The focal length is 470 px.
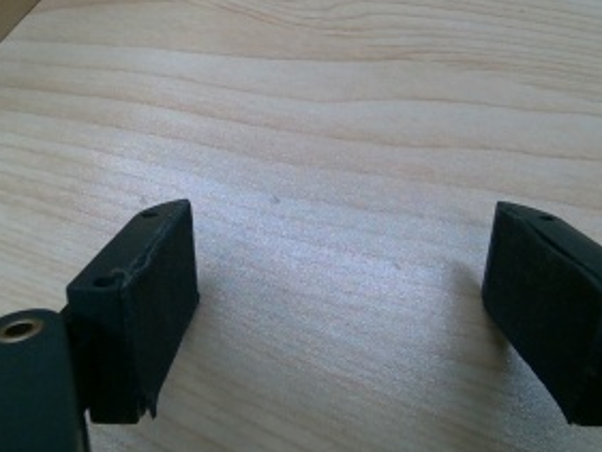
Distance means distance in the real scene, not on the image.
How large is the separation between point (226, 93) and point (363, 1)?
0.193 ft

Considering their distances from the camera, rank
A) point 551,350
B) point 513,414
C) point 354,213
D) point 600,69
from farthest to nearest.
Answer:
point 600,69 > point 354,213 > point 513,414 > point 551,350

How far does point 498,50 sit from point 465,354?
0.096 metres

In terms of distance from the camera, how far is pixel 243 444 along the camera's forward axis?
91 millimetres

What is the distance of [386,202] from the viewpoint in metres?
0.117

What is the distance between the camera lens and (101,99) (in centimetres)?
13.3

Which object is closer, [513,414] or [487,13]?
[513,414]

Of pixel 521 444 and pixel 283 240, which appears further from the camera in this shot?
pixel 283 240

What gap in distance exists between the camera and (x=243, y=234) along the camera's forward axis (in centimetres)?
11.3

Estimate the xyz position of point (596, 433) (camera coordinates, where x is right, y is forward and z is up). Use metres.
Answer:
(0.058, 0.092, -0.041)

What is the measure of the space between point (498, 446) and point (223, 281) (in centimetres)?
6.6

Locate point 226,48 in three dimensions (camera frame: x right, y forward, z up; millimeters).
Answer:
(-23, 143, 55)

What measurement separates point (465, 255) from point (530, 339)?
0.111 feet

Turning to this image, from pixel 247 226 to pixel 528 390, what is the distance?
0.071 metres

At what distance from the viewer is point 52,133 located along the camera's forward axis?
127mm

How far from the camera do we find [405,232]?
113 millimetres

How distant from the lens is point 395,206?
116 millimetres

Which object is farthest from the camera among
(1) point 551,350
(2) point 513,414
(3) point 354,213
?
(3) point 354,213

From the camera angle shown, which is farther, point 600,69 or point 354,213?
point 600,69

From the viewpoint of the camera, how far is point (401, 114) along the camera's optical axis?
0.130m

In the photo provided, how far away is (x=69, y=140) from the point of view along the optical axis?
12.6 cm

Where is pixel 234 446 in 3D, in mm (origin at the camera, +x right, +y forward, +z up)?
(-13, 91, -43)

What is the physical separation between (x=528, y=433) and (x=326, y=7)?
0.435 ft
